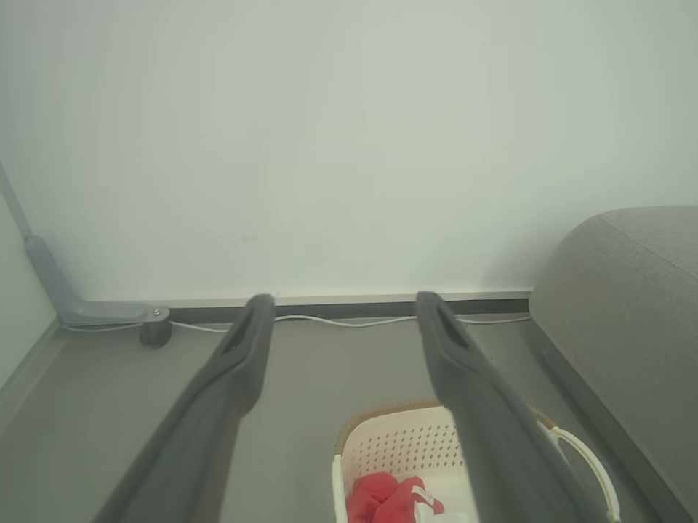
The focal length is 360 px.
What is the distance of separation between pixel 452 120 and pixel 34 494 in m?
0.91

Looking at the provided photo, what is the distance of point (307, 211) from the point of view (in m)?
0.71

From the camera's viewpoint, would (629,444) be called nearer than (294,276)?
Yes

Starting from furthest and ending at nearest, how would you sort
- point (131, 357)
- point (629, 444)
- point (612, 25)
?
point (131, 357) > point (612, 25) > point (629, 444)

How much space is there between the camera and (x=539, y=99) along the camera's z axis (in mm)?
628

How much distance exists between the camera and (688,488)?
1.274ft

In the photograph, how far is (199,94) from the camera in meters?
0.57

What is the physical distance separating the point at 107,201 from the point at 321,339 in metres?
0.50

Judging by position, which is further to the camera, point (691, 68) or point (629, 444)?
point (691, 68)

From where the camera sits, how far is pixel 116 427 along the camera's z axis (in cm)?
59.3

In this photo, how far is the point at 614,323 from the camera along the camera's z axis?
51.5 centimetres

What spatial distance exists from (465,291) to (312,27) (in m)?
0.64

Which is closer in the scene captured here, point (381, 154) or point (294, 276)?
point (381, 154)

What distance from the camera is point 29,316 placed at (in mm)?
632

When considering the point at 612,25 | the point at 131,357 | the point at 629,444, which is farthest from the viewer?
the point at 131,357

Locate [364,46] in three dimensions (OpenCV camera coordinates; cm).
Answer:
(2.5, -33.6, 56.0)

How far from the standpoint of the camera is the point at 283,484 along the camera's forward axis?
52.5 centimetres

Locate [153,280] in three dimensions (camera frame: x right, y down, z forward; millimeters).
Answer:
(-423, 42, 759)

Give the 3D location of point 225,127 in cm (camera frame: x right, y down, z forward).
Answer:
(-20.9, -22.7, 60.5)

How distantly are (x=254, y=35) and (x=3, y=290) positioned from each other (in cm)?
59.2

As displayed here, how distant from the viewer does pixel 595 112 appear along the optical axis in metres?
0.65

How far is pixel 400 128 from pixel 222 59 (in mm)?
308

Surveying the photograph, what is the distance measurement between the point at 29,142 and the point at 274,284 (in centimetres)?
49.7
